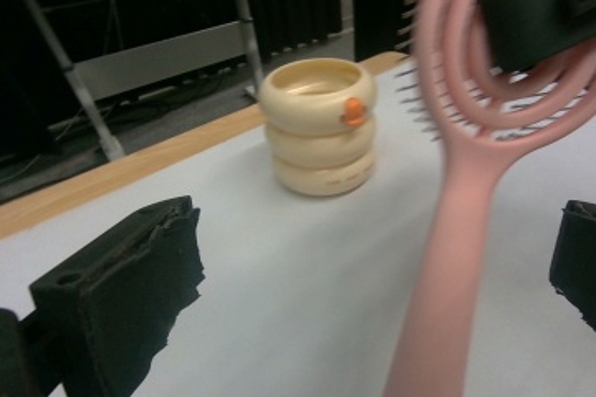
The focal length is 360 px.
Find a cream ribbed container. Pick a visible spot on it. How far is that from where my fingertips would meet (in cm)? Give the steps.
Where the fingertips would meet: at (371, 222), depth ≈ 11.4 cm
Cream ribbed container: at (315, 136), depth ≈ 29.4 cm
Forward = object depth - fingertip depth = 29.4 - 11.4 = 18.0 cm
Right of the fingertips ≈ -3.1 cm
Down from the fingertips ≈ -5.8 cm
Total distance = sqrt(forward^2 + right^2 + down^2) = sqrt(18.0^2 + (-3.1)^2 + (-5.8)^2) = 19.2 cm
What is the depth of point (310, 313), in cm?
24.6
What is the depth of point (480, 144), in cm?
13.3
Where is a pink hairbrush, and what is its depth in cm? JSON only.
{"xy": [563, 95], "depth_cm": 12.3}
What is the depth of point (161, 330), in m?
0.069
